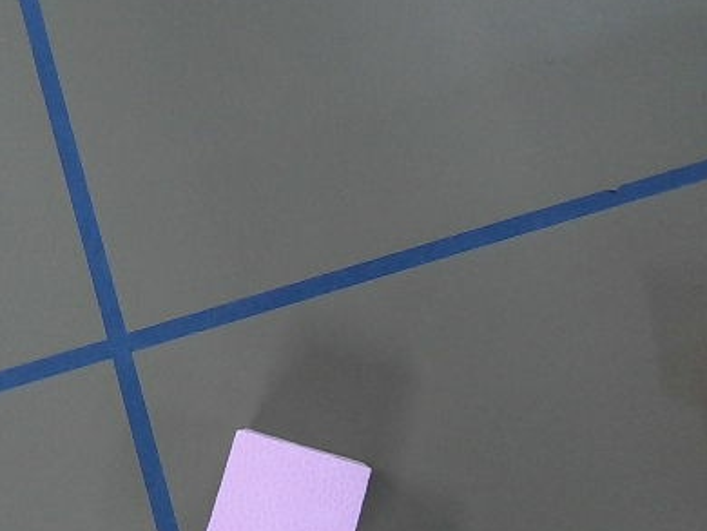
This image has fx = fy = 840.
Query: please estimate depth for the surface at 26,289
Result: 424 mm
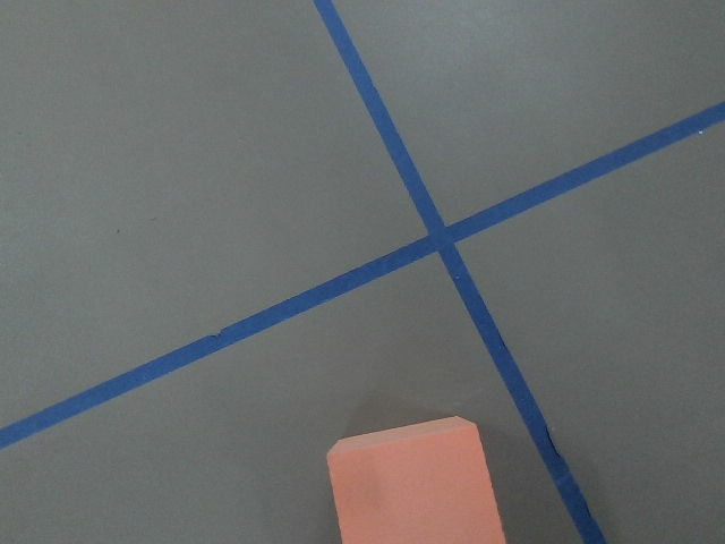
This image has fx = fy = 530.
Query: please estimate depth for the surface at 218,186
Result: 303 mm
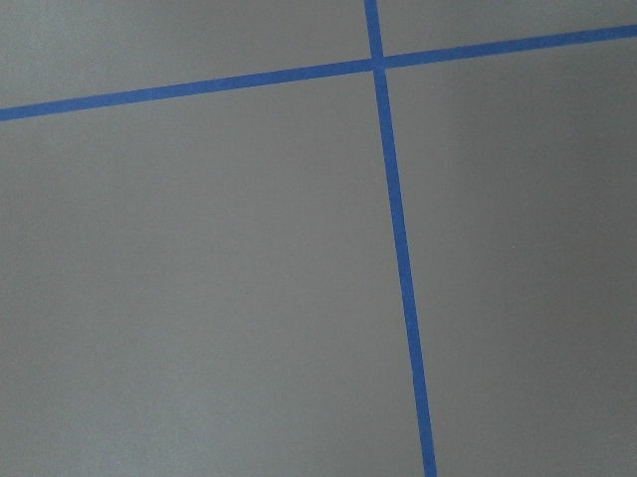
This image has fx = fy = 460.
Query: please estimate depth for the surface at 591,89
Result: 375 mm
